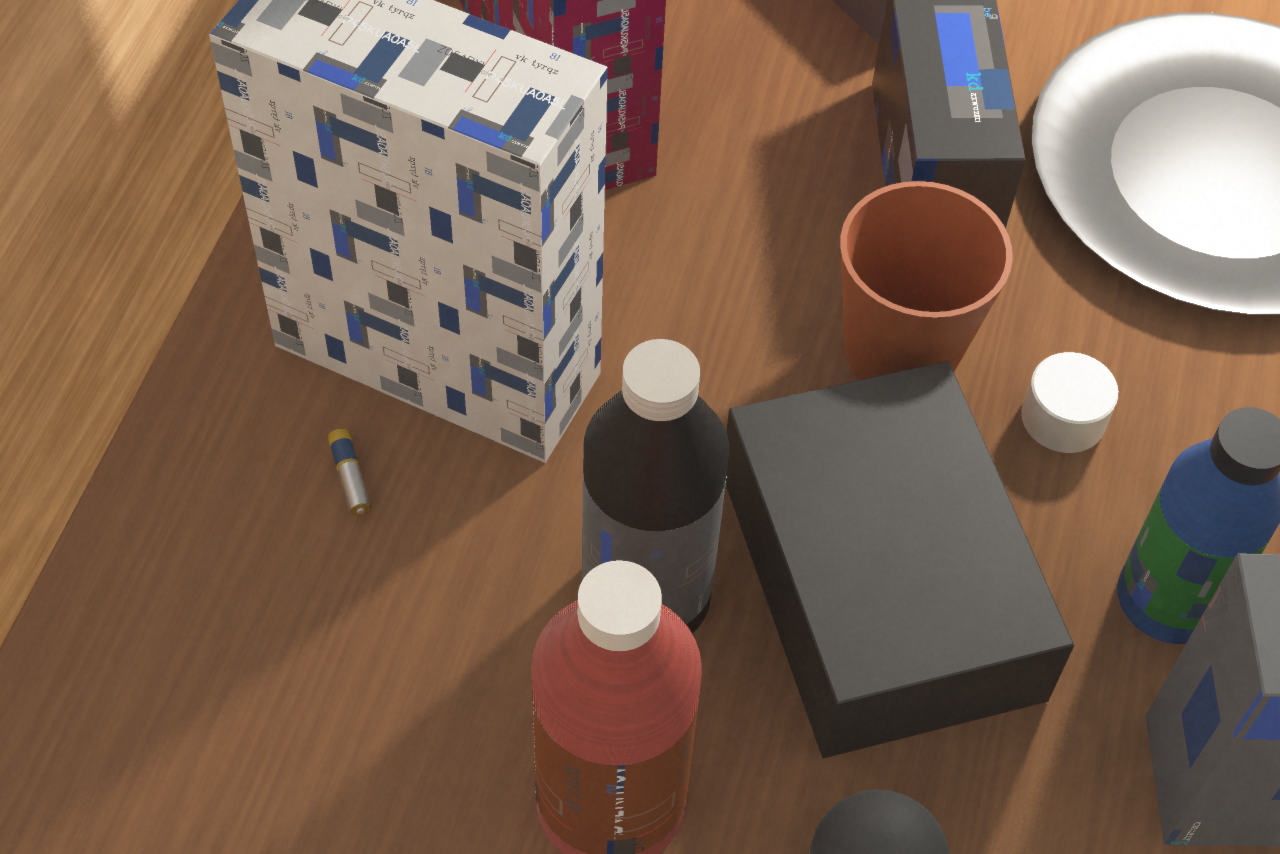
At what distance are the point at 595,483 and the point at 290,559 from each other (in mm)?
189

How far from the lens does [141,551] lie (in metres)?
0.929

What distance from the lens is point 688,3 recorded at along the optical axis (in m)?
1.133

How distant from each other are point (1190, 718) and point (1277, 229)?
1.089 ft

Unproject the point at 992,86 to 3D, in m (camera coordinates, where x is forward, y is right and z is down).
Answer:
(1.000, 0.176, -0.170)

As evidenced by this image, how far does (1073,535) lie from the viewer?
949 millimetres

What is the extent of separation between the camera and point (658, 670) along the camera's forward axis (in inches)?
28.95

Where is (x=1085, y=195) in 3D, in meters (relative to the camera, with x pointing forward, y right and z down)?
(1.049, 0.234, -0.121)

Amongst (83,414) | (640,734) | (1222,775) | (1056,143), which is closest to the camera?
(640,734)

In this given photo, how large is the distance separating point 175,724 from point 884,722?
1.021 ft

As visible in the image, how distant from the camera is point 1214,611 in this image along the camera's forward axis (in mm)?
801

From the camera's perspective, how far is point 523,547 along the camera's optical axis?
3.072ft

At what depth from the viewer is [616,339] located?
1.003 m

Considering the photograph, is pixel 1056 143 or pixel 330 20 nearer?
pixel 330 20

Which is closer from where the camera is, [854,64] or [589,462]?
[589,462]

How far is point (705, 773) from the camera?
34.53 inches

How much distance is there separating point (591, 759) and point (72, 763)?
10.07 inches
